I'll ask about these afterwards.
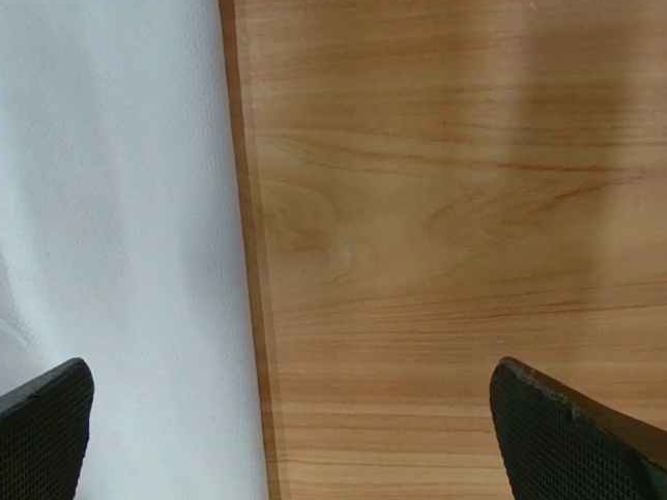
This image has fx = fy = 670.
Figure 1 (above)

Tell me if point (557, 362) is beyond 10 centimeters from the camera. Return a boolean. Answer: True
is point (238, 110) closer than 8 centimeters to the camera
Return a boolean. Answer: False
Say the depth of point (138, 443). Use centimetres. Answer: 21.4 centimeters.
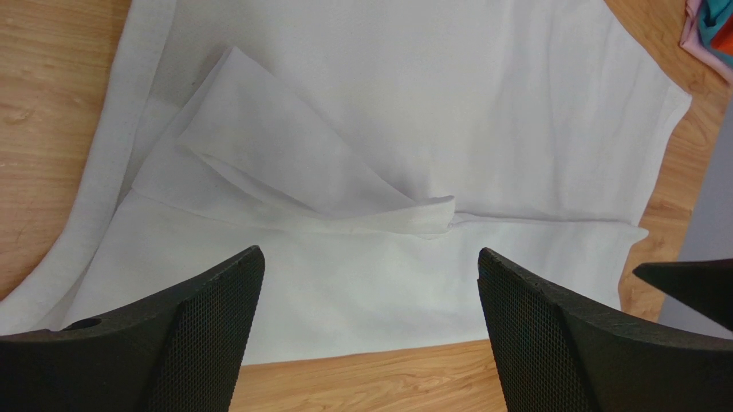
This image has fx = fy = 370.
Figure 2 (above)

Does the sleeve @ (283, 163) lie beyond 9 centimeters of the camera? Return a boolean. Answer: True
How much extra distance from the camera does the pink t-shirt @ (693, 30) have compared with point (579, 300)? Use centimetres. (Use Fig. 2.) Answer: 33.7 centimeters.
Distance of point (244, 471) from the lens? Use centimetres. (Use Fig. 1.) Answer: 21.2 centimeters.
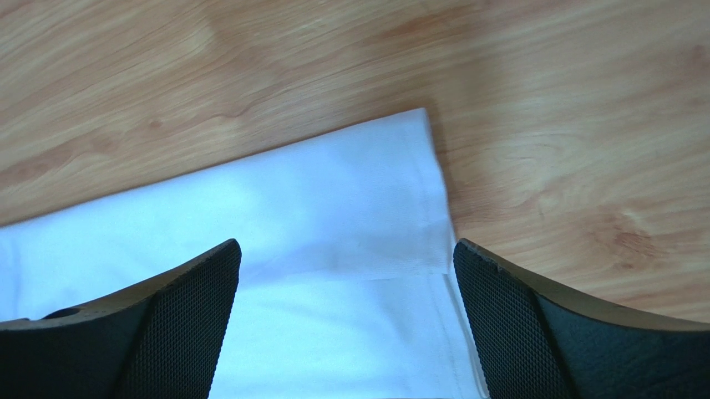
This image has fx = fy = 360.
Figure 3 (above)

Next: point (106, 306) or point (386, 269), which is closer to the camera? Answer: Point (106, 306).
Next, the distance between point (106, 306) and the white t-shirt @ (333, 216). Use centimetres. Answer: 16.0 centimeters.
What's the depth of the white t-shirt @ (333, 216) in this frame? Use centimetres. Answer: 23.1 centimeters.
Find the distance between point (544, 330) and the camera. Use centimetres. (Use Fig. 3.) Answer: 7.8 centimeters.
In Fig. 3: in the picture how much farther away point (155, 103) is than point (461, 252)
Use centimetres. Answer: 9.1 centimeters.
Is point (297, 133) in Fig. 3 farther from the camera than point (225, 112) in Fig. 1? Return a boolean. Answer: True
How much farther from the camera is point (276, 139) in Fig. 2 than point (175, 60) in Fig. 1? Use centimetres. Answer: 2.9 centimeters.
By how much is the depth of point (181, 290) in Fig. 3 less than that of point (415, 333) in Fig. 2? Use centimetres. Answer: 19.5 centimeters.
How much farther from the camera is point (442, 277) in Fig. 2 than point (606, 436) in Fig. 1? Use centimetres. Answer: 19.6 centimeters.
